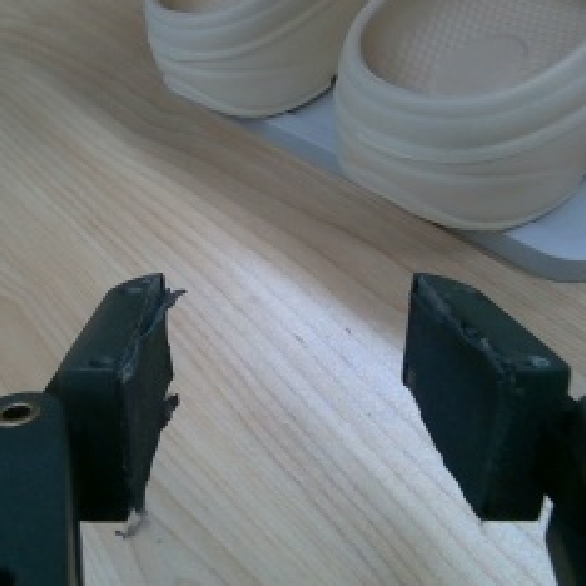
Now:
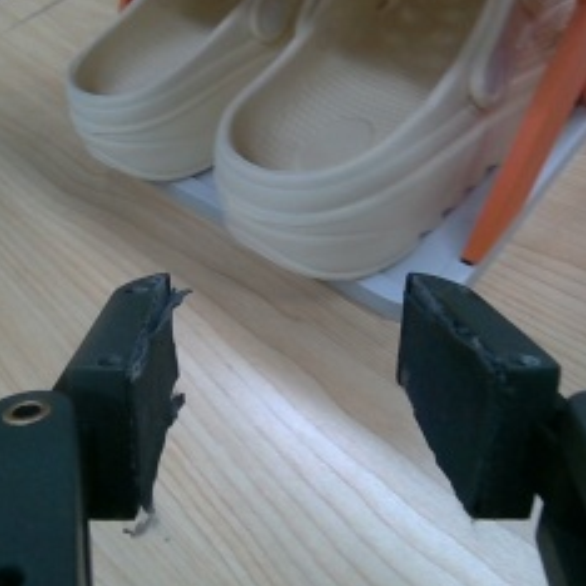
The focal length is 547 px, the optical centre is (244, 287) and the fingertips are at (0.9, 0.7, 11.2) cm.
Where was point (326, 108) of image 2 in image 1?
[463, 24]
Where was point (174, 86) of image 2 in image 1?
out of view
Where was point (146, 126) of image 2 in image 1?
[237, 52]
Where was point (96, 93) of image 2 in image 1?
[180, 11]
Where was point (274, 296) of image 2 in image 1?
[395, 250]
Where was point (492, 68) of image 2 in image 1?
out of view
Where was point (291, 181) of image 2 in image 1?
[443, 107]
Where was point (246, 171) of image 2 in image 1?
[385, 94]
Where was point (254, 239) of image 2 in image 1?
[381, 179]
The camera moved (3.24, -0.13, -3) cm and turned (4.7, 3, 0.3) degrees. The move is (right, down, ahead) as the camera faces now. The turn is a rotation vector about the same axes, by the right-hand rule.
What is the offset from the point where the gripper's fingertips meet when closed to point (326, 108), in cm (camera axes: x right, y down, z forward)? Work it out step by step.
Match in image 1: (463, 24)
Lens distortion: small
Corrected for the turn = (463, 24) rotated by (-4.7, -3, -0.3) degrees = (422, 81)
Shift in x = 422 - 326 = 96 px
Pixels from centre = 422 - 244 = 178 px
Depth = (focal length * move right - pixels from centre * move ahead) / shift = (547 * 3.24 - 178 * (-3)) / 96 = (1772.28 - (-534)) / 96 = 2306.28 / 96 = 24.0 cm
Right of the camera = (x - centre x) * depth / focal length = (326 - 244) * 24.0 / 547 = 3.6 cm
Down from the camera = (y - centre y) * depth / focal length = (108 - 287) * 24.0 / 547 = -7.9 cm
Offset = (right, down, depth) - fingertips = (3.6, -7.9, 24.0) - (0.9, 0.7, 11.2) = (2.7, -8.6, 12.8) cm
Between the fingers? no
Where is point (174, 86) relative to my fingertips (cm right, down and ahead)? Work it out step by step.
Match in image 1: out of view, so can't triangulate
Depth by eye: about 24.2 cm
Right of the camera = (x - centre x) * depth / focal length = (174 - 244) * 24.2 / 547 = -3.1 cm
Down from the camera = (y - centre y) * depth / focal length = (86 - 287) * 24.2 / 547 = -8.9 cm
Offset = (right, down, depth) - fingertips = (-3.1, -8.9, 24.2) - (0.9, 0.7, 11.2) = (-4.0, -9.6, 13.0) cm
Between the fingers? no
